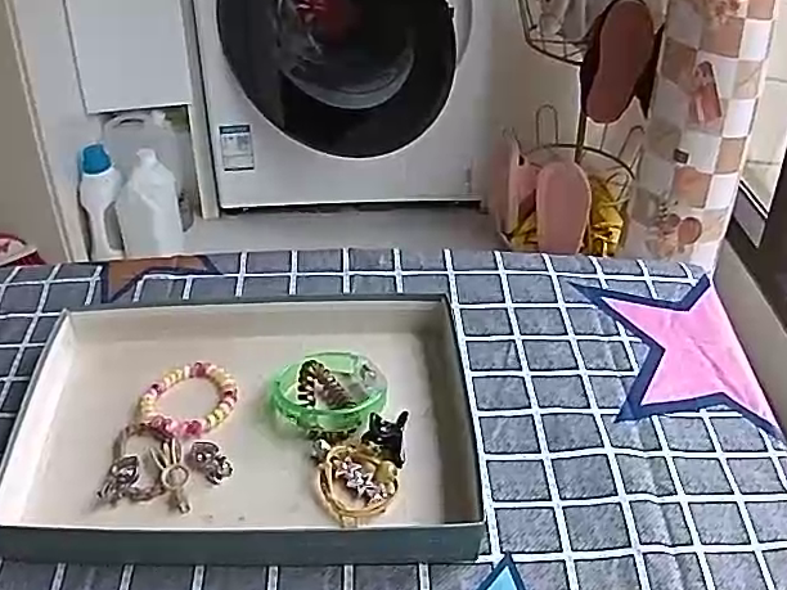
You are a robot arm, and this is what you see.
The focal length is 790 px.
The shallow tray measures 309 mm across.
